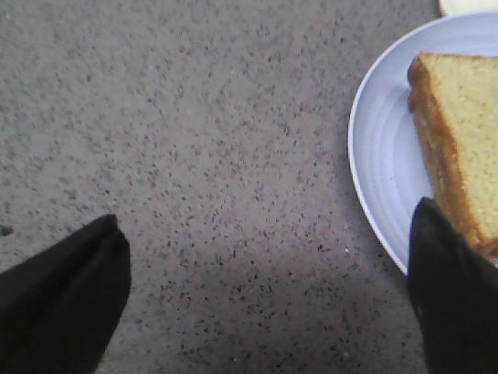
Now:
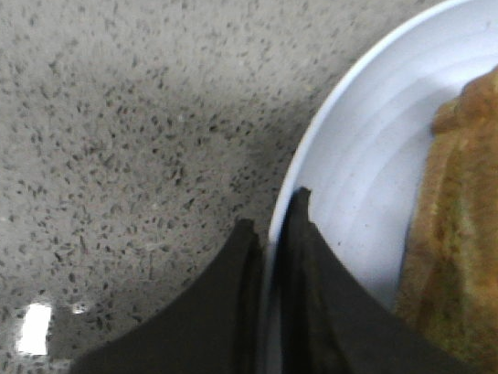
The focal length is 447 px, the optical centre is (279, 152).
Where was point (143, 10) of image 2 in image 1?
[259, 65]
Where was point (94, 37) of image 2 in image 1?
[238, 79]
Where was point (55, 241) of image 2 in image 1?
[232, 168]
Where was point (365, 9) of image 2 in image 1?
[372, 49]
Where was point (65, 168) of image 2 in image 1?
[232, 136]
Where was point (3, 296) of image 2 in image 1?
[211, 193]
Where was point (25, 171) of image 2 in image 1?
[214, 139]
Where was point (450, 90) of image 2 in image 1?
hidden
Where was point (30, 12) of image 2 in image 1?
[207, 73]
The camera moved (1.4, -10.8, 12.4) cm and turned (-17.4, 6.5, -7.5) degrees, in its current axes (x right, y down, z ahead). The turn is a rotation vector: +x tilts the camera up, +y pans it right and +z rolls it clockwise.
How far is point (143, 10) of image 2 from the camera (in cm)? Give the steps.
In image 1: (259, 65)
Lens distortion: small
Without the rotation = (259, 65) rotated by (17.4, -6.5, 7.5) degrees = (225, -97)
Disparity in y = -97 - 10 = -107 px
Pixels from centre = -97 - 152 = -249 px
Depth = (focal length · move down - pixels from centre · move ahead) / disparity = (447 · (-10.8) - (-249) · 12.4) / (-107) = (-4827.6 - (-3087.6)) / (-107) = -1740 / (-107) = 16.3 cm
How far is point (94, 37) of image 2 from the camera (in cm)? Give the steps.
In image 1: (238, 79)
Lens distortion: small
Without the rotation = (238, 79) rotated by (17.4, -6.5, 7.5) degrees = (199, -84)
Disparity in y = -84 - 37 = -121 px
Pixels from centre = -84 - 152 = -236 px
Depth = (focal length · move down - pixels from centre · move ahead) / disparity = (447 · (-10.8) - (-236) · 12.4) / (-121) = (-4827.6 - (-2926.4)) / (-121) = -1901.2 / (-121) = 15.7 cm
